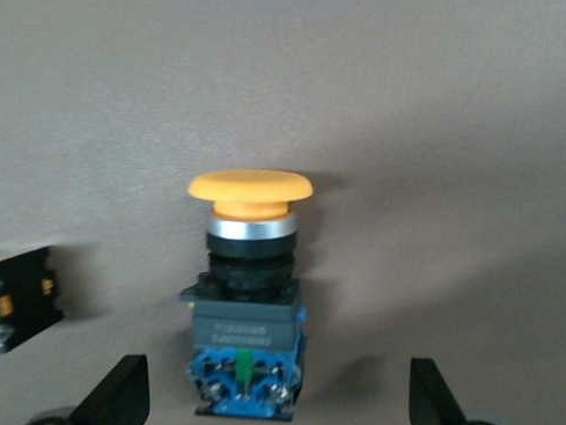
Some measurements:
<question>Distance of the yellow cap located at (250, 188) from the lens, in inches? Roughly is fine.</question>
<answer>5 in</answer>
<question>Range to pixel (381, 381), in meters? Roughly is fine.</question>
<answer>0.17 m</answer>
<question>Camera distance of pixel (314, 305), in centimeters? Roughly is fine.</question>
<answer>17 cm</answer>
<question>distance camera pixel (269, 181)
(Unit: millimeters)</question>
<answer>142 mm</answer>
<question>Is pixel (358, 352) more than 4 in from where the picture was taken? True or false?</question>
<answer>true</answer>
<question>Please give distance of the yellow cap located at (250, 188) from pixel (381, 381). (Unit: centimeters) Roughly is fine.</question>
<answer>9 cm</answer>
